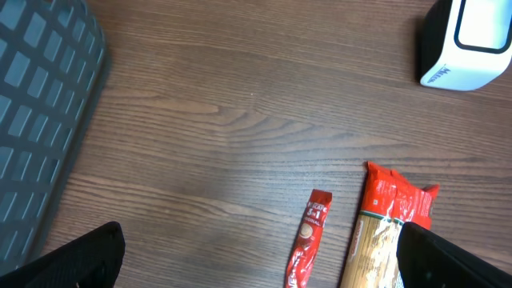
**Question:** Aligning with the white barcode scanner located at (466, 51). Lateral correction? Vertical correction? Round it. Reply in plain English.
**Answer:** 0.26 m to the right and 0.04 m up to line up with the white barcode scanner located at (466, 51).

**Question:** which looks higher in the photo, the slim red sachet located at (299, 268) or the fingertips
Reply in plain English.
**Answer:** The fingertips are higher in the photo.

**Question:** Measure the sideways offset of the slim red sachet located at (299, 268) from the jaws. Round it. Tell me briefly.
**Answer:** Should be 0.05 m to the right.

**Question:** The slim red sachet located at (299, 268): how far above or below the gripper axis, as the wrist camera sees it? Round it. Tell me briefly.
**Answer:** Offset is 0.19 m down.

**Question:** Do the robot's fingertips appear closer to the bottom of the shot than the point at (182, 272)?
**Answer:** No.

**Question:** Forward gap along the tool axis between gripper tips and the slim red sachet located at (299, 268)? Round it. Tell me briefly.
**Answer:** I'd say 0.14 m.

